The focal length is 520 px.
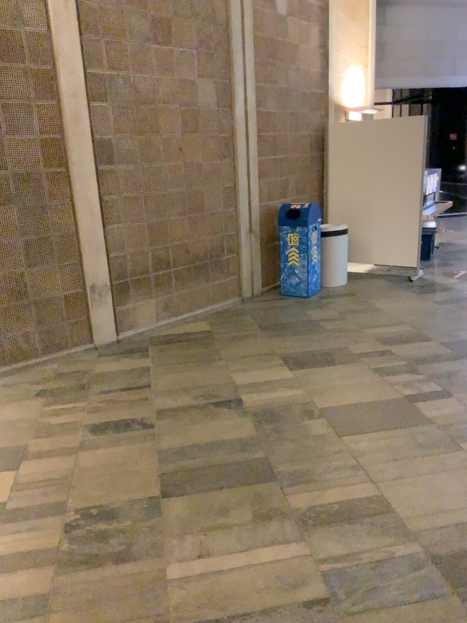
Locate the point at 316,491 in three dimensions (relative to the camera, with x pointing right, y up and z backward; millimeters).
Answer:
(411, -917, -2531)

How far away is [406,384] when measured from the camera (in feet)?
11.9

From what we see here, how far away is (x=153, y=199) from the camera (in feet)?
15.9

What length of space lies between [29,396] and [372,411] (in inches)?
95.2

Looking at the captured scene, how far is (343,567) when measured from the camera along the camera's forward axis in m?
2.07

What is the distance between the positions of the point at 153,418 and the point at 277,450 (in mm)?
882

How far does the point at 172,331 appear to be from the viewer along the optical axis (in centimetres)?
489

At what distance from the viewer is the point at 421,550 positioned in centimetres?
213

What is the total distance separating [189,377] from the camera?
3.93 m

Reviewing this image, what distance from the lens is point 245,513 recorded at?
2.41m

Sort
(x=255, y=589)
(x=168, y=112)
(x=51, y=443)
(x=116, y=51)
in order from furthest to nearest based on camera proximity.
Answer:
(x=168, y=112) > (x=116, y=51) > (x=51, y=443) > (x=255, y=589)

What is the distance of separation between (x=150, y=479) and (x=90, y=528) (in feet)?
1.39

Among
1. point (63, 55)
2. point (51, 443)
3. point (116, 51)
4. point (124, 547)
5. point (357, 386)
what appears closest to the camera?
point (124, 547)

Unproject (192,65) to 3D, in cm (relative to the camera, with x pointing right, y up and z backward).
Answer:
(-39, 229, -495)

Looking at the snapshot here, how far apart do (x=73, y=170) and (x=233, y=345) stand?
198cm

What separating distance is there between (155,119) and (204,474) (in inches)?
131

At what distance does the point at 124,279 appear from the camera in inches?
187

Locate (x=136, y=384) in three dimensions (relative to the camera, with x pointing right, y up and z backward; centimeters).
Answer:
(-72, -60, -385)

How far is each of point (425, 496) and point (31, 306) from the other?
3.25 m

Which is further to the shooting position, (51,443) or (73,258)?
(73,258)

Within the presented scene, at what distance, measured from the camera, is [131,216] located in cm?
471

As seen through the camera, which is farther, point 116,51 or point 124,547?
point 116,51

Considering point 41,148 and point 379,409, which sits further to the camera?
point 41,148
